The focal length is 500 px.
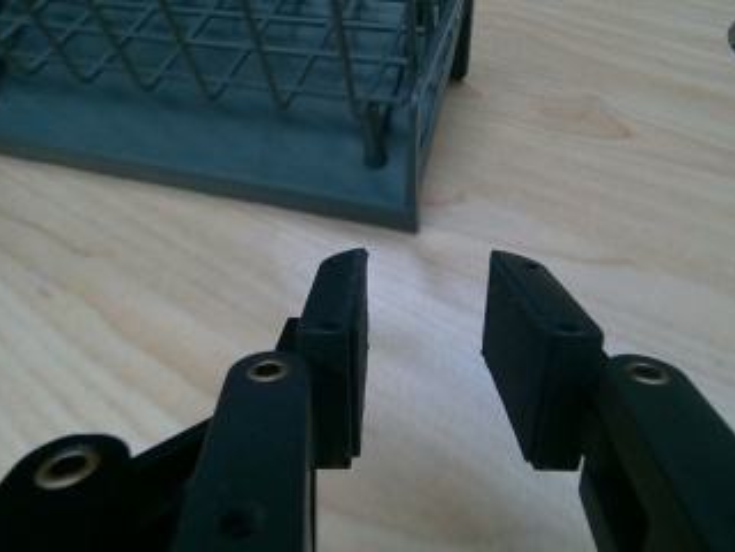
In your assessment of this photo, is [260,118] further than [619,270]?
Yes

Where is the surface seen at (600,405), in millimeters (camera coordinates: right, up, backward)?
(34, -19, -72)

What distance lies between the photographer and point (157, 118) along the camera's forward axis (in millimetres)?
222

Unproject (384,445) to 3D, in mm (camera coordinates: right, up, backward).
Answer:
(5, -51, -151)

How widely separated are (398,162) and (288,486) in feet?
0.51

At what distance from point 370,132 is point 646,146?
0.378ft

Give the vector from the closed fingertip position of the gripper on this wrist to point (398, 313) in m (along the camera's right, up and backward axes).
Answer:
(-0.002, -0.007, -0.062)

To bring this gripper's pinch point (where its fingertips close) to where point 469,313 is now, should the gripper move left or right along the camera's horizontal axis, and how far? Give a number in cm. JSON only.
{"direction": "right", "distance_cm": 2.2}

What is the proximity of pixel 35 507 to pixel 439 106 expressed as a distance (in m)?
0.21

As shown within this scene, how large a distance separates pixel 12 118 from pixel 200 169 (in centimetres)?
10.4

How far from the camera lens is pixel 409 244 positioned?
0.19 m

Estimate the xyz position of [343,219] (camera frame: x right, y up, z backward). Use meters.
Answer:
(-0.009, 0.022, -0.198)

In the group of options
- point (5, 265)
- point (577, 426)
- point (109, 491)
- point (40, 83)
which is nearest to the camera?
point (109, 491)

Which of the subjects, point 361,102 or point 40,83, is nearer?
point 361,102

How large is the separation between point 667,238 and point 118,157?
0.22 meters

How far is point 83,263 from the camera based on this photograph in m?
0.20

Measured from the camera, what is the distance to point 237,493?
5.1cm

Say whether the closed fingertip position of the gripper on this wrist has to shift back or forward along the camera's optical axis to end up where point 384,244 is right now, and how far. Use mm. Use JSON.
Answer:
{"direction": "forward", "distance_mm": 78}

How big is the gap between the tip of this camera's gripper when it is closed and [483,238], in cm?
8.3

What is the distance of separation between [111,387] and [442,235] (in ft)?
0.42

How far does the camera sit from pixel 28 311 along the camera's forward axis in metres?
0.19

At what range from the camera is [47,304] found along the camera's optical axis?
0.638 ft

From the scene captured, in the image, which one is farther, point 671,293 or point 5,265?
point 5,265

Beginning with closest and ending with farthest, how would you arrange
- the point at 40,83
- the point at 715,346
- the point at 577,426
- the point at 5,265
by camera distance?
the point at 577,426
the point at 715,346
the point at 5,265
the point at 40,83

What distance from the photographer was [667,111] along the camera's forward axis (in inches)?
8.22

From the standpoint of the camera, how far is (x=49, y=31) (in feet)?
0.71

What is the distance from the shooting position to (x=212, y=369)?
0.564 feet
